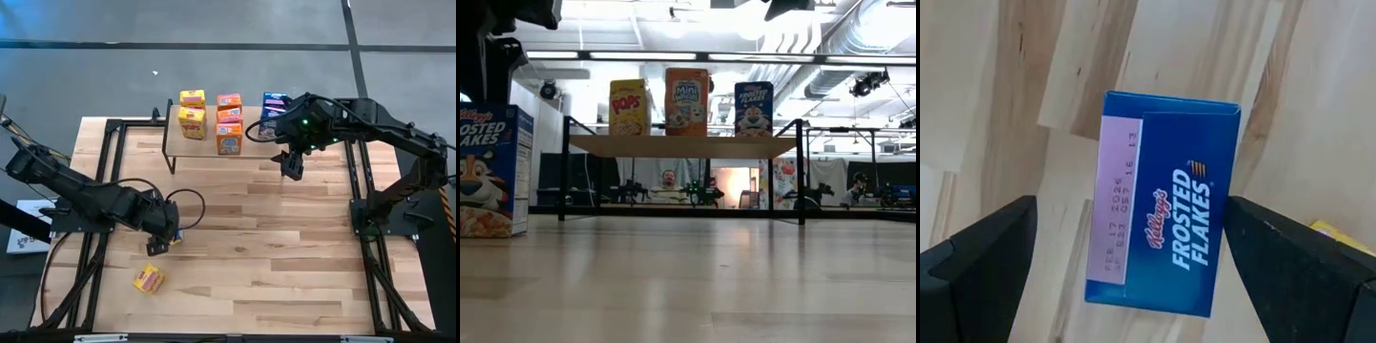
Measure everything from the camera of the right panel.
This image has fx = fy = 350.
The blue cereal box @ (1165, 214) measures 0.039 m across.
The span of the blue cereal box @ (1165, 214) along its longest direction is 0.066 m.
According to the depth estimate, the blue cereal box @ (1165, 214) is 0.106 m from the camera.
